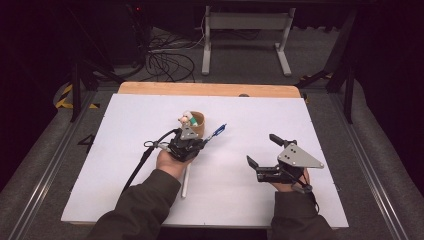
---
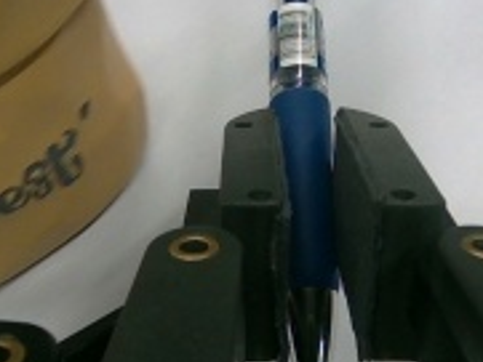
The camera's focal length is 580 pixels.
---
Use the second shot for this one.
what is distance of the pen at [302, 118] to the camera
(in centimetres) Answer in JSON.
{"result_cm": 9.8}
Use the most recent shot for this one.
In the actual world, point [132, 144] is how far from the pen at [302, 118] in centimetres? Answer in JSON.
{"result_cm": 5.6}
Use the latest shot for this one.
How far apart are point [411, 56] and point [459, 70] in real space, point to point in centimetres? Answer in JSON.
{"result_cm": 1.5}
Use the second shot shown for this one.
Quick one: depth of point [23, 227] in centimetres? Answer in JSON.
{"result_cm": 12.4}
